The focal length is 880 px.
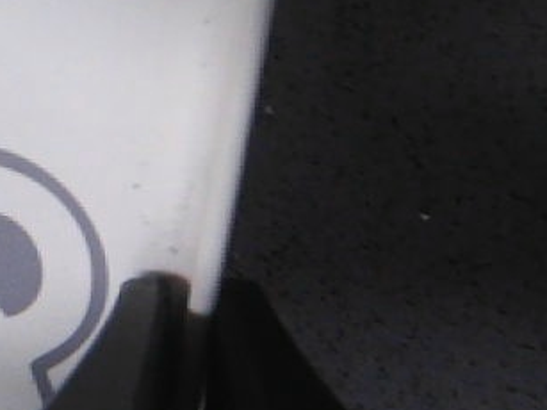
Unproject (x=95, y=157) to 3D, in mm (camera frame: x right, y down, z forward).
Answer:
(-29, -8, 142)

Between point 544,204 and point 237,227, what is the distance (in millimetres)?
98

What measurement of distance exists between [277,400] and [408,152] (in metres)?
0.215

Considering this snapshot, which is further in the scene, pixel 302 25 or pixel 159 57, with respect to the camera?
pixel 302 25

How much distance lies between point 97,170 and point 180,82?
0.068 ft

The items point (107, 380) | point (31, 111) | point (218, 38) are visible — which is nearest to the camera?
point (107, 380)

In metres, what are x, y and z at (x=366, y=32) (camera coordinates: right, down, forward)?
(0.031, -0.057, 0.294)

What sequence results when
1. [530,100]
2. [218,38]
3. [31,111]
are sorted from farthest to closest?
[530,100] > [31,111] > [218,38]

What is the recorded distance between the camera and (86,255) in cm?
14.6

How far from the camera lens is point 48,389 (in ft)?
0.504

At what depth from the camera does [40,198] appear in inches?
5.69

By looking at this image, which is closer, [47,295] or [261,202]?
[47,295]

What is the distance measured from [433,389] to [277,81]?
0.363 feet

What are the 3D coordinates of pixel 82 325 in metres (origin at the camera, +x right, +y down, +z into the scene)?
(-0.032, 0.020, 0.149)

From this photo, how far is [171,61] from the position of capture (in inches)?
5.25

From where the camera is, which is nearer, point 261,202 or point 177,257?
point 177,257

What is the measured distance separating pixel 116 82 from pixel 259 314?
0.052 metres

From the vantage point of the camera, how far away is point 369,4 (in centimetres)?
29.3

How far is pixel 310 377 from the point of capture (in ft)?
0.306

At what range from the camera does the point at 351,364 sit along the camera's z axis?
292 millimetres

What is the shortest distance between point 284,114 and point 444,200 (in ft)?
0.193

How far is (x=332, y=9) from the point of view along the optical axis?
29.4 cm

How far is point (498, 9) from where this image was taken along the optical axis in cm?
29.2
